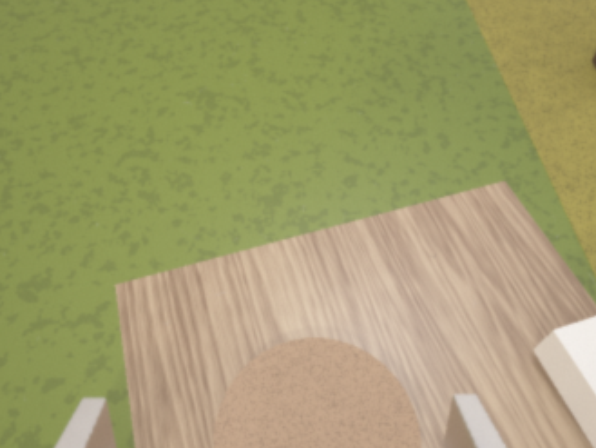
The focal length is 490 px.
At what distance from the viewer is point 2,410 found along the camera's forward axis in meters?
0.242

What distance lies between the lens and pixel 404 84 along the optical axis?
0.389 meters

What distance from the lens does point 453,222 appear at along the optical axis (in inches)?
12.16

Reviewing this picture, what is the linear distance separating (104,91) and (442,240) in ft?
0.920

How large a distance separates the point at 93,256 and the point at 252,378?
127mm

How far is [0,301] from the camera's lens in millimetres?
278

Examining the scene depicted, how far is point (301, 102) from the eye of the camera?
37.8cm

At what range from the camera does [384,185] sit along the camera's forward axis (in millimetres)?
328

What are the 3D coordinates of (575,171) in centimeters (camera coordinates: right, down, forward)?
(65.7, -12.4, 117.9)

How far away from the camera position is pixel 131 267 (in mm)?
292

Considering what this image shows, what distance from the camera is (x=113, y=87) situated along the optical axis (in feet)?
1.282

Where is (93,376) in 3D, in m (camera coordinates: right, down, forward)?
(-0.107, 0.080, 0.252)
